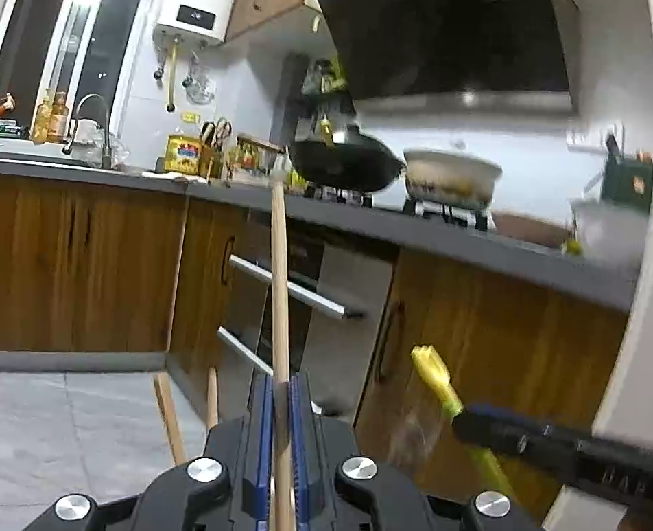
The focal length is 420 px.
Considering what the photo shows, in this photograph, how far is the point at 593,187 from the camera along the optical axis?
0.930 meters

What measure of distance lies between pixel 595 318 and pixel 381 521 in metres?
0.511

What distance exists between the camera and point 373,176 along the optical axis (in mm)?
1208

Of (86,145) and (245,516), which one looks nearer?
(245,516)

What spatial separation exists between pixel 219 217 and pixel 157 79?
3.498 ft

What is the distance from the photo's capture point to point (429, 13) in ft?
3.602

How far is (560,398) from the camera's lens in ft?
1.560

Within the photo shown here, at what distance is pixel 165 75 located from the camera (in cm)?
185.7

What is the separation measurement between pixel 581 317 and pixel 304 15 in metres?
1.481

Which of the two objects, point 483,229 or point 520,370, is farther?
point 483,229

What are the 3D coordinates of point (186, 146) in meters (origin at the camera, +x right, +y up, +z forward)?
(-0.613, 0.539, 1.765)

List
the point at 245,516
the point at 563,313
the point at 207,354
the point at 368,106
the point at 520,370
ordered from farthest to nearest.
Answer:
the point at 368,106, the point at 207,354, the point at 520,370, the point at 563,313, the point at 245,516

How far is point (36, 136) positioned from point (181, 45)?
84.8 cm

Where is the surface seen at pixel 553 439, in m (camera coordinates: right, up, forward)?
(0.102, -0.074, 0.154)

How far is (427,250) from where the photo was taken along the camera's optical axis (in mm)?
648

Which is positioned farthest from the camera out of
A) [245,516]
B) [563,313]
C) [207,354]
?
[207,354]

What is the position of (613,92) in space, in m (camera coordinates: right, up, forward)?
(0.775, 0.461, 0.860)

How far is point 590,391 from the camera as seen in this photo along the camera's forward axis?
1.449 ft

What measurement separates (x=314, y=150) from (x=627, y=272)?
91.6 cm

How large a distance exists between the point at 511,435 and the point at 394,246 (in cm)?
58.0

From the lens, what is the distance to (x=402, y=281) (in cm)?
71.4

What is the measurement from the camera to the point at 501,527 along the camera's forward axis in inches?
2.32
